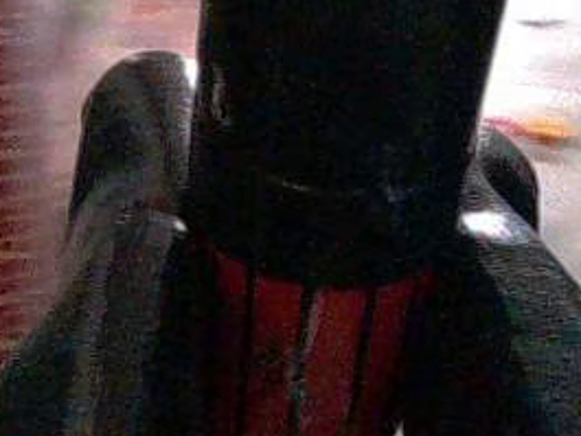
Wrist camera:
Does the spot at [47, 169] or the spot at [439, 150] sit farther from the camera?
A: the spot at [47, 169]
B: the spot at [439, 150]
A
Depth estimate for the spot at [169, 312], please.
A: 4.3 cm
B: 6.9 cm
B
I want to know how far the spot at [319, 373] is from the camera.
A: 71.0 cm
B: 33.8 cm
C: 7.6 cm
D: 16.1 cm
C
